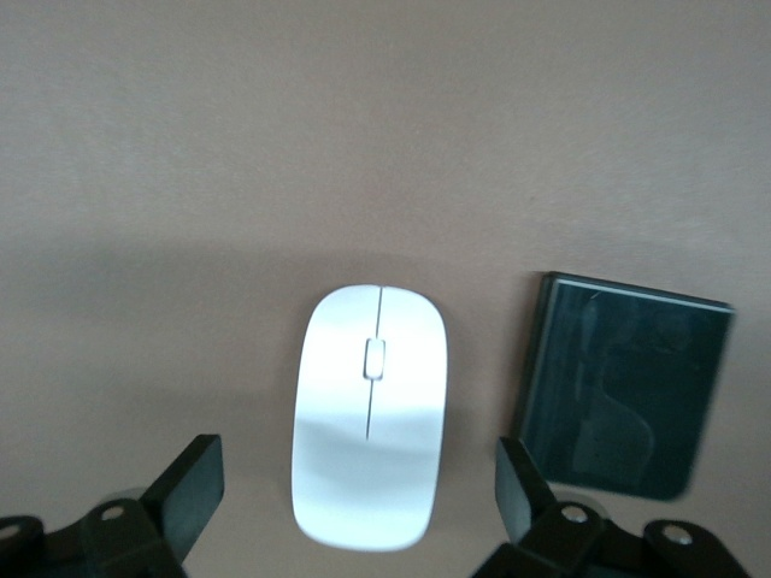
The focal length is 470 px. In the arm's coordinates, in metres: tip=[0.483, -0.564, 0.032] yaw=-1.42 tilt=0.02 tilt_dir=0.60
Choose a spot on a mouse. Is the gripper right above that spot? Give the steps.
Mouse: at (370, 416)
Going straight down, the gripper lands at: (362, 453)
Offset right in the picture: about 0.003 m
Offset up in the picture: about 0.016 m
Picture right, in the arm's axes = (cos(yaw), sin(yaw)) = (cos(-1.42), sin(-1.42)) = (0.150, -0.989)
Picture up, in the arm's axes = (-sin(yaw), cos(yaw)) = (0.989, 0.150)
Move = offset right * picture right + offset up * picture up = 0.003 * (0.150, -0.989) + 0.016 * (0.989, 0.150) = (0.016, -0.001) m
New position = tip + move = (0.483, -0.564) + (0.016, -0.001) = (0.499, -0.565) m
Distance to move = sqrt(0.016^2 + (-0.001)^2) = 0.016 m
Lined up (within 0.02 m)? 0.016 < 0.02, so yes
